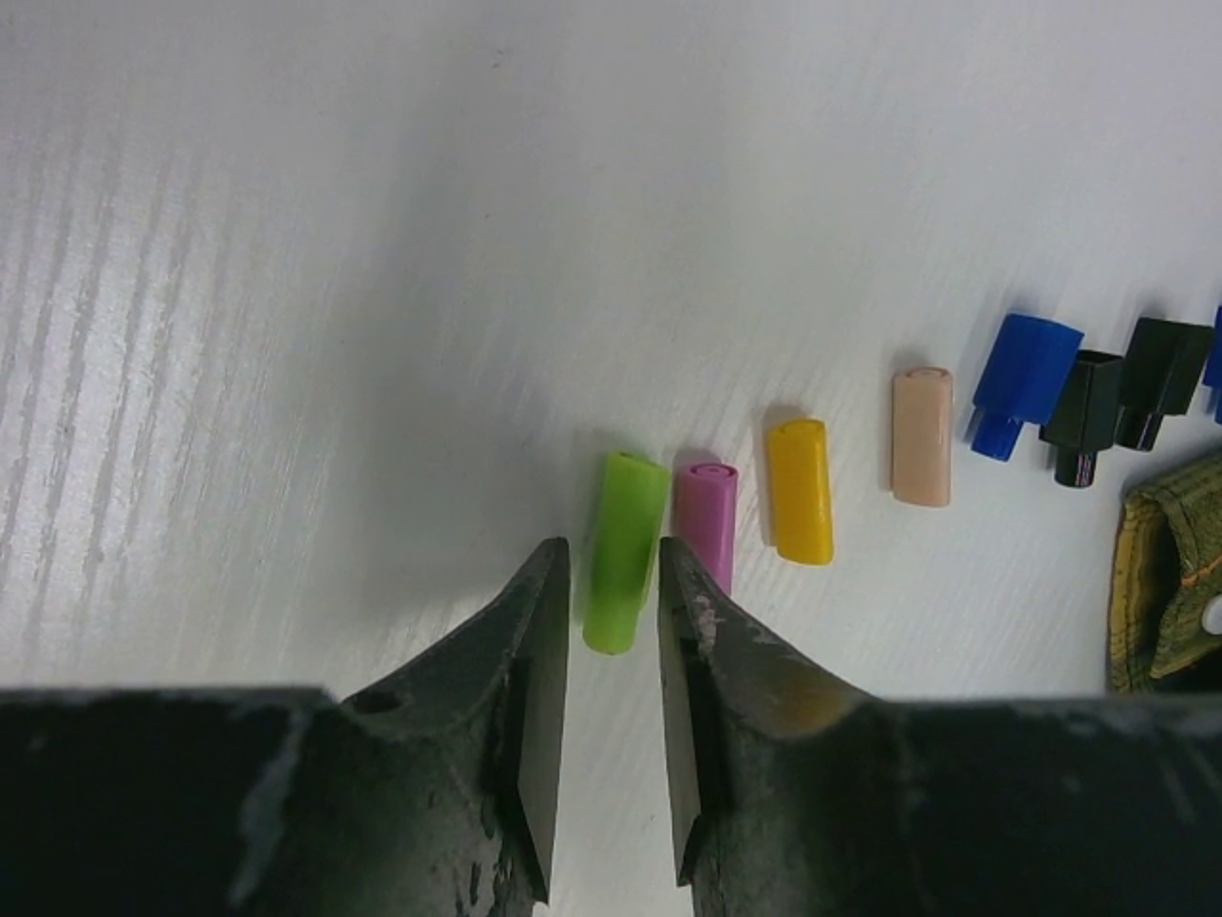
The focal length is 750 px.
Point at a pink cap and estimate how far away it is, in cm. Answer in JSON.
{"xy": [703, 522], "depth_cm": 15.2}
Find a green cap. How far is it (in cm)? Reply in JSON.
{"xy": [621, 551], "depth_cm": 14.5}
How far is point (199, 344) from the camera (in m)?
0.12
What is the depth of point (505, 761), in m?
0.07
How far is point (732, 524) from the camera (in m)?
0.15
